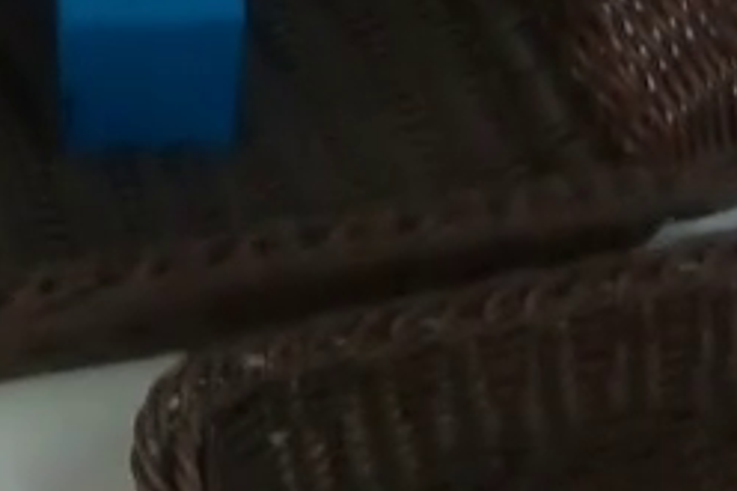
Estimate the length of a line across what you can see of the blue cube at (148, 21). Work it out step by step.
Actual size ≈ 4.9 cm
Endpoints: (59, 24), (246, 19)
Size in pixels = √((246 − 59)² + (24 − 19)²) = 187 px
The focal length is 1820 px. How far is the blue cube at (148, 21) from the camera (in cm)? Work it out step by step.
Distance from the camera = focal length × actual size / size in pixels = 1820 × 4.9 / 187 = 47.7 cm
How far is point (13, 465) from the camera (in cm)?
48.6
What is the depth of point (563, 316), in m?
0.447
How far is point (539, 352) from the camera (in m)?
0.454
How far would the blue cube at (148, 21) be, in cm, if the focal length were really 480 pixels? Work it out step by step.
Distance from the camera = focal length × actual size / size in pixels = 480 × 4.9 / 187 = 12.6 cm
